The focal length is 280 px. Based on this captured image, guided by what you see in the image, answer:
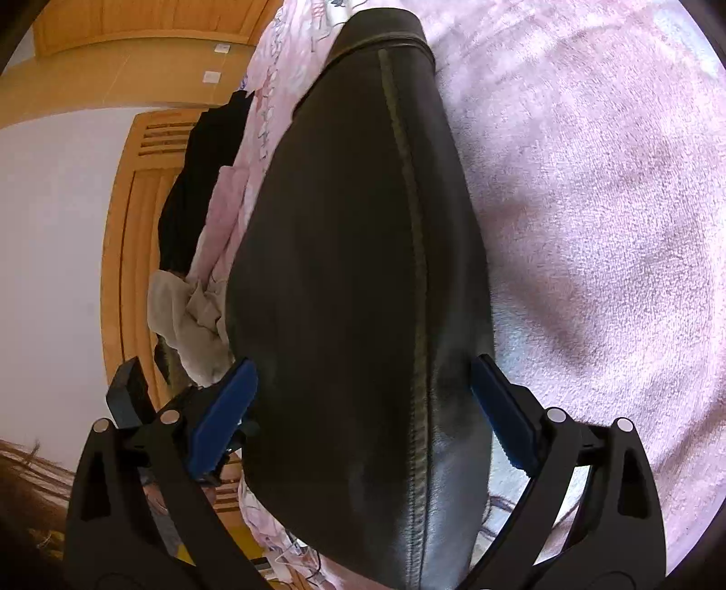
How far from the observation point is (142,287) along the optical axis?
0.775m

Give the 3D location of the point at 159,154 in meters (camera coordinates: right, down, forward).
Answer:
(-0.846, -0.540, 0.836)

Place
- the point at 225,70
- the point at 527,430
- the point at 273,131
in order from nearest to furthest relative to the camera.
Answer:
the point at 527,430, the point at 273,131, the point at 225,70

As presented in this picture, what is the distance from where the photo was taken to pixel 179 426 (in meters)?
0.063

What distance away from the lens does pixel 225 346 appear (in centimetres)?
55.9

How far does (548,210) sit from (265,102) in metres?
0.658

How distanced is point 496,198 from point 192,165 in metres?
0.884

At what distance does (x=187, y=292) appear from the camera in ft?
1.781

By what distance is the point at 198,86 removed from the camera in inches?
37.84

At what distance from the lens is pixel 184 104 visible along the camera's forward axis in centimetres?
91.0

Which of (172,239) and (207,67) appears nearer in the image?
(172,239)

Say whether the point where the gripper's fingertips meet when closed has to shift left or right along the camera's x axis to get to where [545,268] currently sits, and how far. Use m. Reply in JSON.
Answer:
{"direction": "right", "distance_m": 0.085}

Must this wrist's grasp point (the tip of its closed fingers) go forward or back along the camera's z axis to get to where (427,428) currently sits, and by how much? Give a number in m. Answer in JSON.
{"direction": "back", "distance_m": 0.025}

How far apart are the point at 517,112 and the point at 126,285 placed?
44.50 inches

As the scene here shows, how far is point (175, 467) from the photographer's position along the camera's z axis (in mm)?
47

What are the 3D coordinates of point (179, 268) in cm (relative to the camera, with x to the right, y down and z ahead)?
(-53.5, -4.9, 68.9)

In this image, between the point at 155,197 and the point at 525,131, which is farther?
the point at 155,197

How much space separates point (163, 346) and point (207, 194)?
0.434 meters

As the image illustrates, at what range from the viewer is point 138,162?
0.784 m

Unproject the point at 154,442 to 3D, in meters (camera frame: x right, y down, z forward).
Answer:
(-0.060, 0.045, 0.053)

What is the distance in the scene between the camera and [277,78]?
0.458 metres

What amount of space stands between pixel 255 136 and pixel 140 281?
2.212 feet

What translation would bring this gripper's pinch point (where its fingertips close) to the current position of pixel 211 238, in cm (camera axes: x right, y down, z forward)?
(-38.7, -15.4, 50.3)

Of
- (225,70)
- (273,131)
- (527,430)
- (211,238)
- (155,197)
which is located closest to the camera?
(527,430)

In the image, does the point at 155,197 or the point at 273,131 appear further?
the point at 155,197

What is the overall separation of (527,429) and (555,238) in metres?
0.087

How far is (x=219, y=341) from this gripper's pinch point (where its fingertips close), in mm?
536
